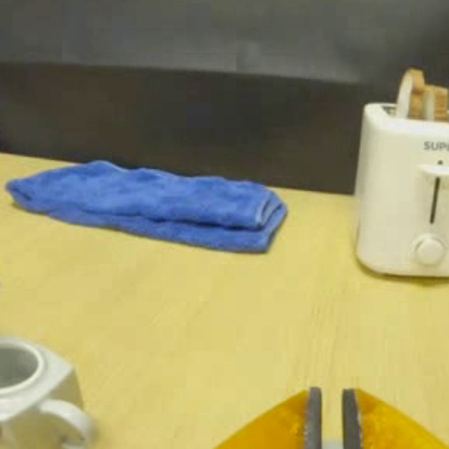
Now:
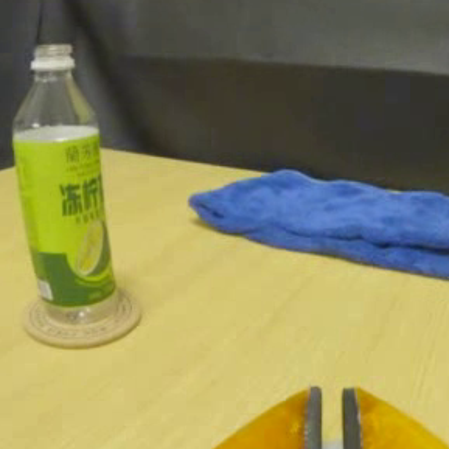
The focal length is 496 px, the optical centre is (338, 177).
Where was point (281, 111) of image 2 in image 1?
[96, 108]
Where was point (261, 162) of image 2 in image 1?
[81, 155]
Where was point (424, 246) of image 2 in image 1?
[190, 220]
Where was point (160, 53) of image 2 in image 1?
[1, 57]
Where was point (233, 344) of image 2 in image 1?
[18, 293]
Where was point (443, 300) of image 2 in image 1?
[194, 264]
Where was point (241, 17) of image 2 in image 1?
[66, 24]
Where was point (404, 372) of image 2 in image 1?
[139, 315]
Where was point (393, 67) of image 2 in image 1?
[187, 67]
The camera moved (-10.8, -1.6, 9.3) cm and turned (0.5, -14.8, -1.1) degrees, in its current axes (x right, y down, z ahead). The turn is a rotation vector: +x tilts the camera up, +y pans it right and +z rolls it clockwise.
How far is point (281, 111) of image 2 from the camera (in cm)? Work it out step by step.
Same point in image 1: (96, 108)
Lens distortion: too large to triangulate
Estimated depth ≈ 71.2 cm
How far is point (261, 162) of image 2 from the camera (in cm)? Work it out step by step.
Same point in image 1: (81, 155)
Lens distortion: too large to triangulate
Estimated depth ≈ 74.8 cm
